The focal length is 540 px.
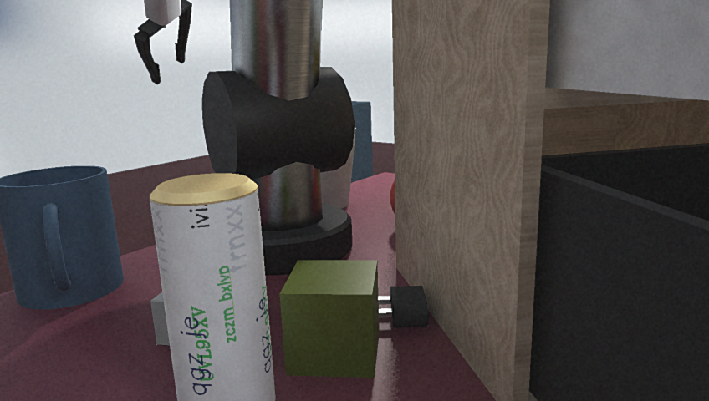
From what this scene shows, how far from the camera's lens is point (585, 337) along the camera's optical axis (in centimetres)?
24.2

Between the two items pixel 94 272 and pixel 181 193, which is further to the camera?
pixel 94 272

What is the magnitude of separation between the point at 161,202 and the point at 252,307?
0.069m

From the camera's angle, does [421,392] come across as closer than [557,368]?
No

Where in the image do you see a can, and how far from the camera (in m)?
(214, 286), 0.259 m

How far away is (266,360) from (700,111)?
37.7cm

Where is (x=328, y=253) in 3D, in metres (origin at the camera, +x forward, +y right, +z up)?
(0.509, -0.025, -0.050)

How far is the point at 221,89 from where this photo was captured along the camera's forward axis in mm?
474

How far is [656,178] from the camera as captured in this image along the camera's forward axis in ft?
1.032

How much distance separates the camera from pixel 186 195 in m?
0.250

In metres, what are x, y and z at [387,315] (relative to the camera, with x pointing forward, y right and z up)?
(0.393, 0.024, -0.084)

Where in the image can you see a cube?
(331, 318)

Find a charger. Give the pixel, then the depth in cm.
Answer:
(405, 307), 38.7 cm

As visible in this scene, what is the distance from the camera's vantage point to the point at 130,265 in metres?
0.537

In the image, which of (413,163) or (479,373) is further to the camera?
(413,163)

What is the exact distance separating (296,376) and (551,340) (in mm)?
157

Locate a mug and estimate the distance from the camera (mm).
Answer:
(77, 233), 441 mm

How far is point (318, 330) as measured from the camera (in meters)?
0.329

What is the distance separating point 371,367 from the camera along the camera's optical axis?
0.332m

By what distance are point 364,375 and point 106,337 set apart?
19.8cm

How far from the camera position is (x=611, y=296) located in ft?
0.728
